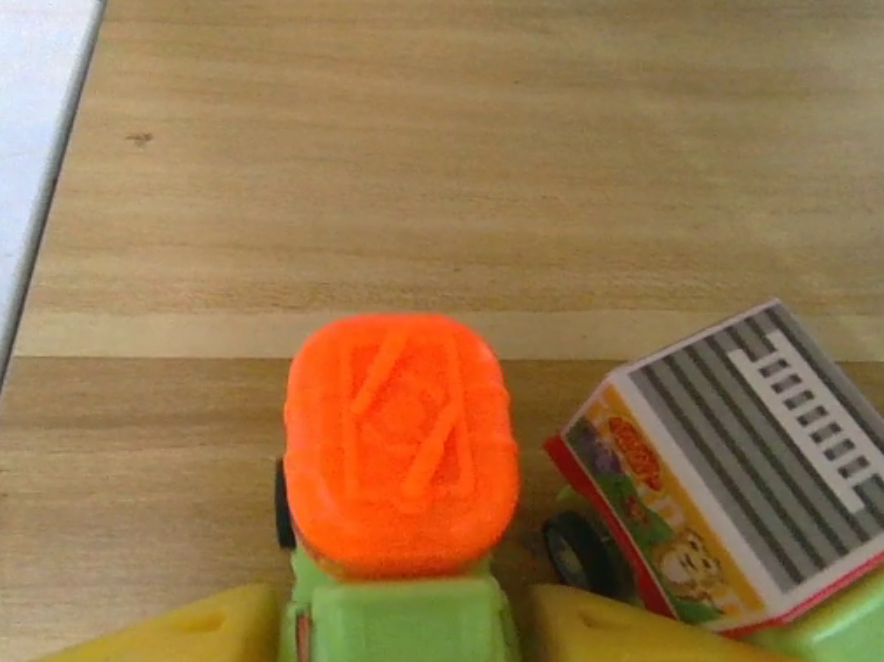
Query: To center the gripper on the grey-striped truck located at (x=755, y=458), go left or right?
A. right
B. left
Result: A
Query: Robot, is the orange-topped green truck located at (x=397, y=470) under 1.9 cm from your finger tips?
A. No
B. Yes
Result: A
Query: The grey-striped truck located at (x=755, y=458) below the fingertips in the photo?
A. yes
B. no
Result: B
